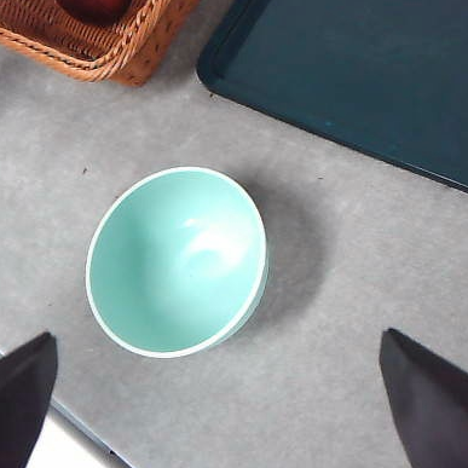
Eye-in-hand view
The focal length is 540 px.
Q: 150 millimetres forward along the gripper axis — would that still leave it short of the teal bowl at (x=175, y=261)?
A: yes
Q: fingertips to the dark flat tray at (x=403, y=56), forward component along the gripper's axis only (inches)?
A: 11.4 inches
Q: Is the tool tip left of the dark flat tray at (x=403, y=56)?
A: yes
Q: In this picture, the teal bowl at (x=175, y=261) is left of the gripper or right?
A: left
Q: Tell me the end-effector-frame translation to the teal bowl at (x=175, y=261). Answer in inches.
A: 1.2 inches to the left, 3.9 inches down and 9.7 inches forward
